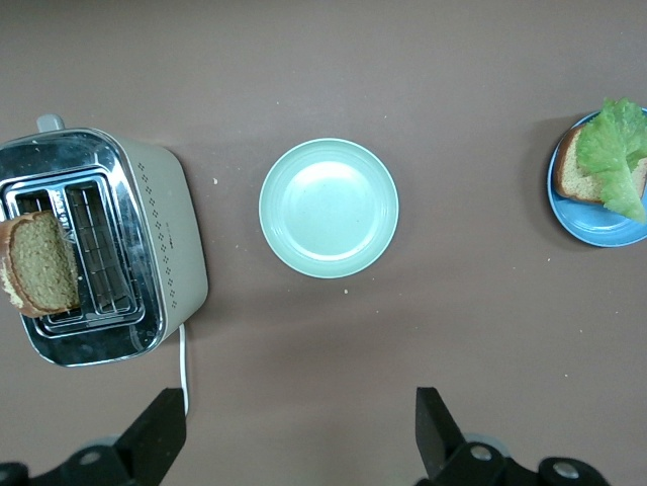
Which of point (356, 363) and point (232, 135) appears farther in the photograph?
point (356, 363)

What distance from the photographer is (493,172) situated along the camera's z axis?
0.58 m

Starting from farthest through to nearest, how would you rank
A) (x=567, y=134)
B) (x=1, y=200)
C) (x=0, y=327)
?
(x=0, y=327) > (x=567, y=134) > (x=1, y=200)

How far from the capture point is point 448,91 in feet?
1.83

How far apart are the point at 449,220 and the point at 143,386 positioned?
0.55 m

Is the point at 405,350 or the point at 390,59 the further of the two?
the point at 405,350

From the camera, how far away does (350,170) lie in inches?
22.26

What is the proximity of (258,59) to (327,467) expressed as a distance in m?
0.64

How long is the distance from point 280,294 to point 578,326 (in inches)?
18.46

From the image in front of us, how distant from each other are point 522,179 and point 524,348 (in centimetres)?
26.3

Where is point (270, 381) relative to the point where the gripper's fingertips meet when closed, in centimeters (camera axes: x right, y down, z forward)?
(-7.9, 15.1, 45.8)

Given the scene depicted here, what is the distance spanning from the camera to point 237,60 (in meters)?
0.55

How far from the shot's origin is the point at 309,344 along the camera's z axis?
613 mm

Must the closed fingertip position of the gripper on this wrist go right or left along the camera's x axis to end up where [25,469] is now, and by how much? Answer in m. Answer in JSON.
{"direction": "left", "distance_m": 0.065}

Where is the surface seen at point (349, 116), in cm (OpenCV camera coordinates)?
(3.3, -18.8, 56.4)

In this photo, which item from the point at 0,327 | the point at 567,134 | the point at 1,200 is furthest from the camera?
the point at 0,327

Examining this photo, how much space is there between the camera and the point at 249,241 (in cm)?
59.0

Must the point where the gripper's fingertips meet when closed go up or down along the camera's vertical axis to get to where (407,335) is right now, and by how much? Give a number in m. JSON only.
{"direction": "down", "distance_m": 0.076}

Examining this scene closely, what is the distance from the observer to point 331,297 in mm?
602

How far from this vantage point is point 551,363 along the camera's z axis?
61.8 cm

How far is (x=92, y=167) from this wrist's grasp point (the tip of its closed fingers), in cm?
35.0

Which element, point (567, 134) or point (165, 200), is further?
point (567, 134)

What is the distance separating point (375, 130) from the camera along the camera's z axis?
0.57 metres

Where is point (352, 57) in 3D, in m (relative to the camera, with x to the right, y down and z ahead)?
(0.036, -0.269, 0.552)

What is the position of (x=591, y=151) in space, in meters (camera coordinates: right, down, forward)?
(0.357, -0.129, 0.522)

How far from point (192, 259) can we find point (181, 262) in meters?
0.04

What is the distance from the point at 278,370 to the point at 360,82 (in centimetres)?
45.1
